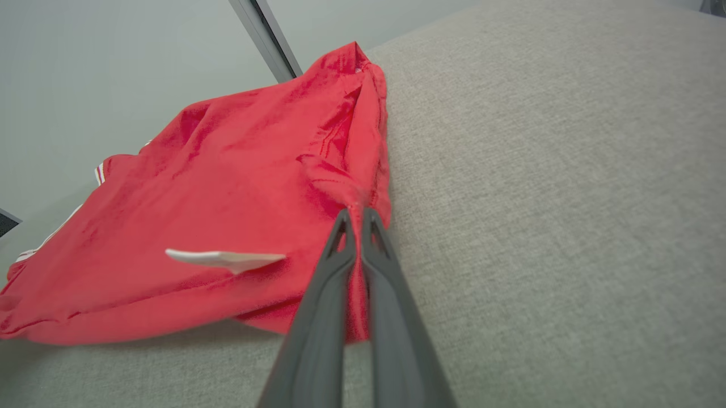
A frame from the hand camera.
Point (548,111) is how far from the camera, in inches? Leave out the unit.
6.6

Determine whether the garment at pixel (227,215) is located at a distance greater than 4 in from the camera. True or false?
true

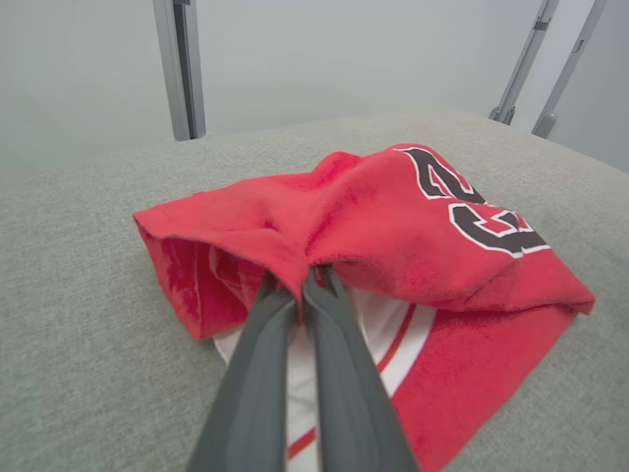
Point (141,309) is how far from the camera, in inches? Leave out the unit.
6.3

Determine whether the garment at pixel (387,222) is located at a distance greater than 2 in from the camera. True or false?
true

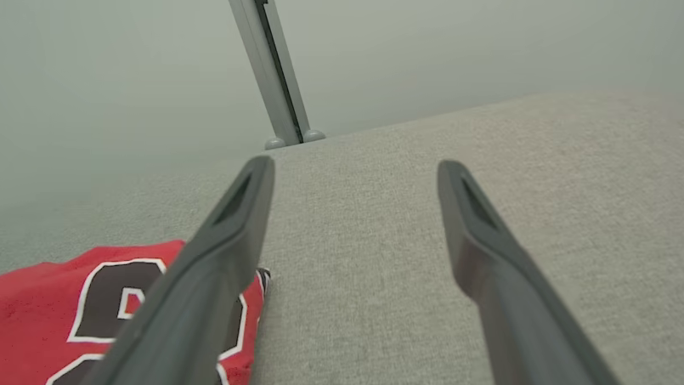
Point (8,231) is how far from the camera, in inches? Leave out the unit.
16.3

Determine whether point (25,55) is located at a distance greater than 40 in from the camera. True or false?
false

